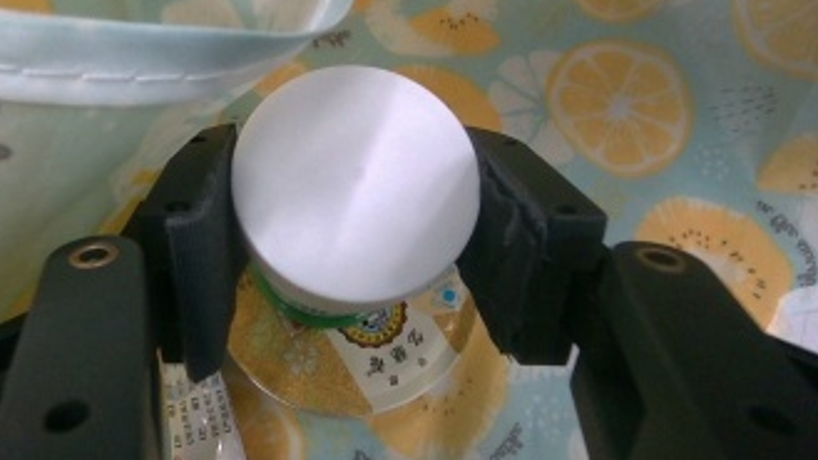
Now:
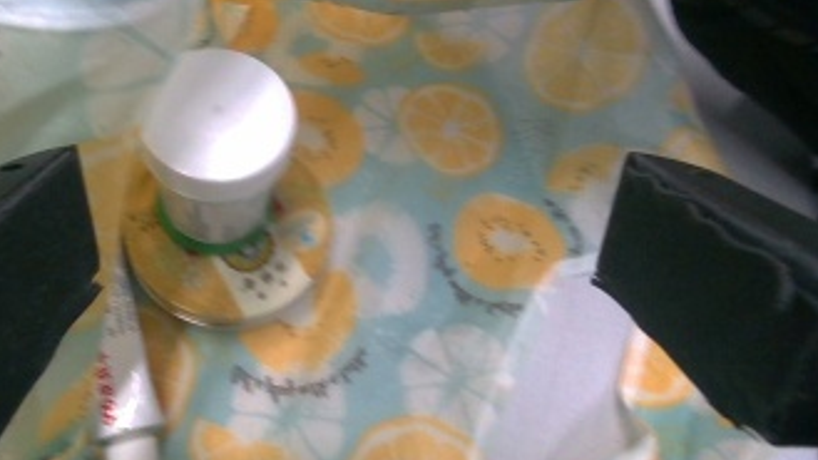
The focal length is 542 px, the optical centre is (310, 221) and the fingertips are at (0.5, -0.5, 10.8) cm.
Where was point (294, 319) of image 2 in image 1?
[432, 390]
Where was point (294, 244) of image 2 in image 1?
[432, 305]
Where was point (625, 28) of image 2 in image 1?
out of view
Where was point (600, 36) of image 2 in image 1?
out of view
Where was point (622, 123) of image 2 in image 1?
out of view
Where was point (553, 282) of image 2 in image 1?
[777, 325]
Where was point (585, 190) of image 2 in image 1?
out of view
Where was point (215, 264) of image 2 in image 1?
[329, 339]
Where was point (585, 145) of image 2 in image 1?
out of view
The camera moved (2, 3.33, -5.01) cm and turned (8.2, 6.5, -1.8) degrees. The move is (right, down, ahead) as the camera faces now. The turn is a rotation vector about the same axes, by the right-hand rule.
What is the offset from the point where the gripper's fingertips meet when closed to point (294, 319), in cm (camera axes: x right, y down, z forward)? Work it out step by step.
Same point in image 1: (432, 390)
Lens distortion: small
Without the rotation = (432, 390) rotated by (-8.2, -6.5, 1.8) degrees = (367, 479)
Shift in y = 479 − 319 = 160 px
Pixels from centre = 479 − 221 = 258 px
Depth = (focal length × move down − pixels from centre × move ahead) / shift = (542 × 3.33 − 258 × (-5.01)) / 160 = (1804.86 − (-1292.58)) / 160 = 3097.44 / 160 = 19.4 cm
Right of the camera = (x − centre x) × depth / focal length = (294 − 310) × 19.4 / 542 = -0.6 cm
Down from the camera = (y − centre y) × depth / focal length = (319 − 221) × 19.4 / 542 = 3.5 cm
From the fingertips = (right, down, depth) − fingertips = (-0.6, 3.5, 19.4) − (0.5, -0.5, 10.8) = (-1.1, 4.0, 8.6) cm
If I closed now, would that point be between the fingertips? no
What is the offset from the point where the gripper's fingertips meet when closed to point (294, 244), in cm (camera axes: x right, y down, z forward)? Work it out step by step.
Same point in image 1: (432, 305)
Lens distortion: small
Without the rotation = (432, 305) rotated by (-8.2, -6.5, 1.8) degrees = (368, 387)
Shift in y = 387 − 244 = 143 px
Pixels from centre = 387 − 221 = 166 px
Depth = (focal length × move down − pixels from centre × move ahead) / shift = (542 × 3.33 − 166 × (-5.01)) / 143 = (1804.86 − (-831.66)) / 143 = 2636.52 / 143 = 18.4 cm
Right of the camera = (x − centre x) × depth / focal length = (294 − 310) × 18.4 / 542 = -0.5 cm
Down from the camera = (y − centre y) × depth / focal length = (244 − 221) × 18.4 / 542 = 0.8 cm
From the fingertips = (right, down, depth) − fingertips = (-0.5, 0.8, 18.4) − (0.5, -0.5, 10.8) = (-1.0, 1.3, 7.6) cm
If I closed now, would that point be between the fingertips? no
